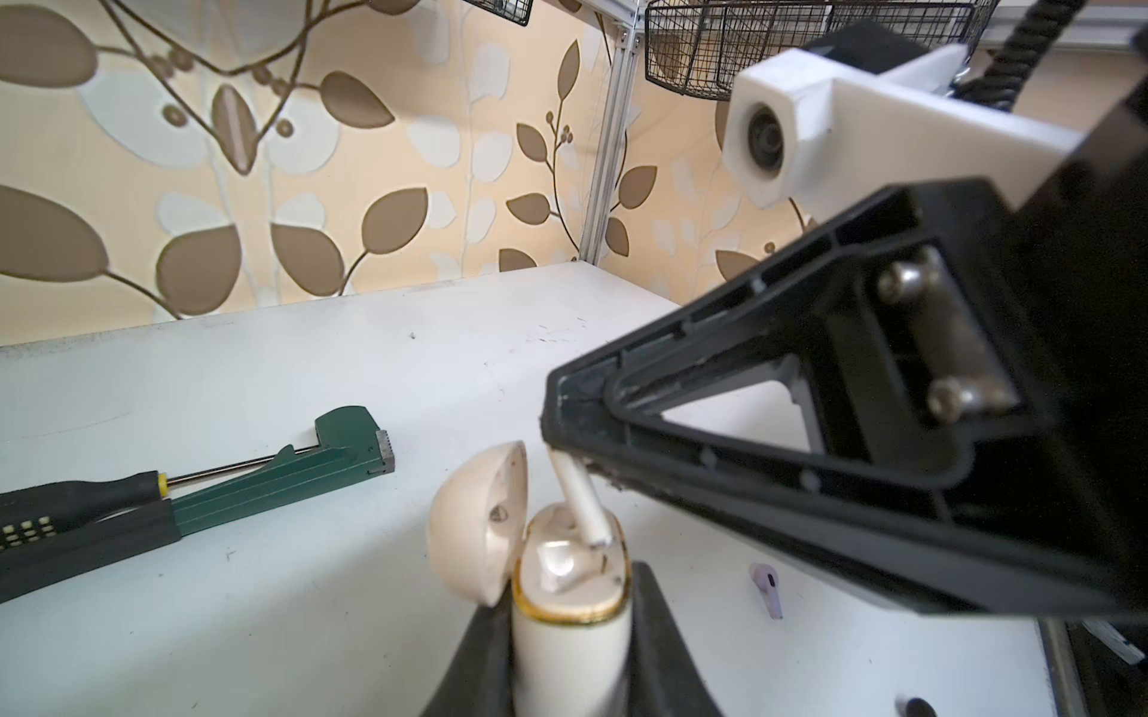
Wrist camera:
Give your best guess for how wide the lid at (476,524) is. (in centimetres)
2 cm
